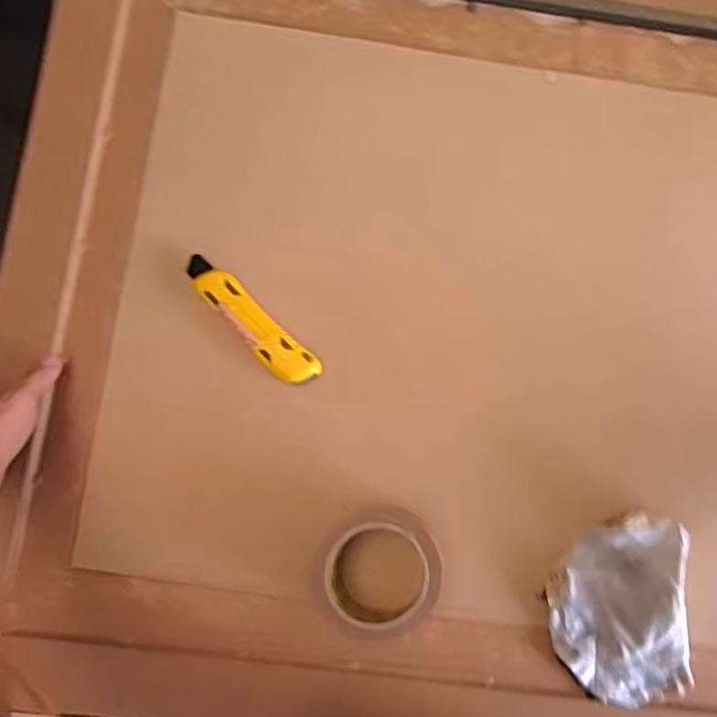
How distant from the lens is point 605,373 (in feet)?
1.732

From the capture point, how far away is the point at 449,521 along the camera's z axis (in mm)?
509

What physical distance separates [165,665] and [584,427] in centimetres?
42.0

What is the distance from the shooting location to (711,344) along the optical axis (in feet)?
1.689

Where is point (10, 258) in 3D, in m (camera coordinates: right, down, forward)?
(-0.292, -0.079, 0.633)

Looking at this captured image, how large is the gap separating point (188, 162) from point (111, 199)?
0.251 ft

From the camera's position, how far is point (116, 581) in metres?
0.548

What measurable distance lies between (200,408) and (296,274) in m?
0.147

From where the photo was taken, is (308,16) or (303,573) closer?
(303,573)

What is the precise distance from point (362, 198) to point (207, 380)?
219 millimetres

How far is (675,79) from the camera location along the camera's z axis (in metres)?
0.575

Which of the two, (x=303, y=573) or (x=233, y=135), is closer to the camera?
(x=303, y=573)

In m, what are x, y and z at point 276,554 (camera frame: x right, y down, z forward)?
(-0.067, 0.174, 0.531)

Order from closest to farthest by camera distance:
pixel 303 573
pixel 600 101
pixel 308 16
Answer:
pixel 303 573, pixel 600 101, pixel 308 16

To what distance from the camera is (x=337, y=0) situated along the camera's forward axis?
646 mm

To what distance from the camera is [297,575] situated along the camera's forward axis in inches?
20.60

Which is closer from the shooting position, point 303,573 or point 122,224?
point 303,573

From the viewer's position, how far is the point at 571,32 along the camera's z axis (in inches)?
23.58

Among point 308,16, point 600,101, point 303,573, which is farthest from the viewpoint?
point 308,16

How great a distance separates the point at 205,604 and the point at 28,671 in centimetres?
14.0

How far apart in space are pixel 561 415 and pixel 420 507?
0.503 feet

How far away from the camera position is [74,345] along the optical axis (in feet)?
2.003

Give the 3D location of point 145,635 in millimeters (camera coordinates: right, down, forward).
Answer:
(-174, 239, 533)
